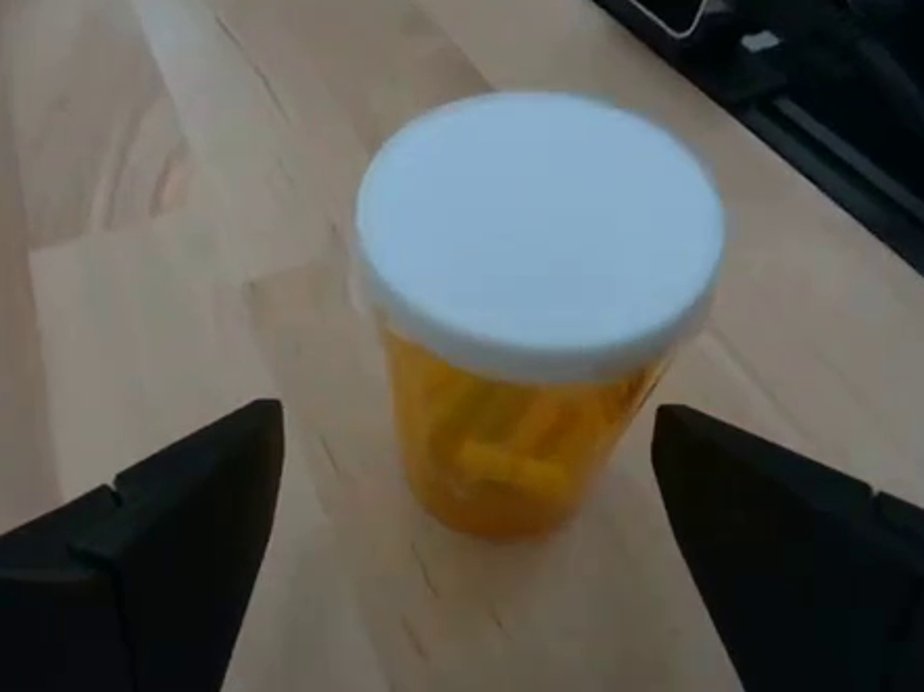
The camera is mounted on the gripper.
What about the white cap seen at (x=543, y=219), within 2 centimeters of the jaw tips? No.
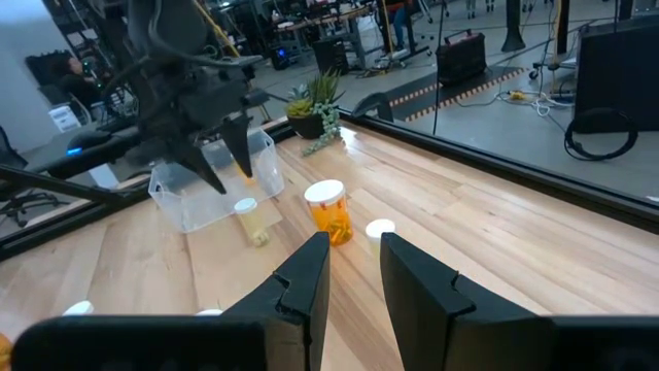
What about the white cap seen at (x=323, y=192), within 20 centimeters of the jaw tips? No.
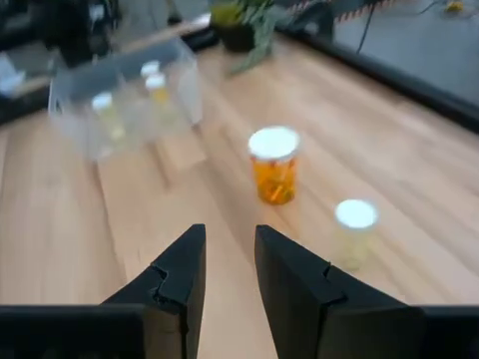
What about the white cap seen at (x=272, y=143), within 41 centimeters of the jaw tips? Yes.
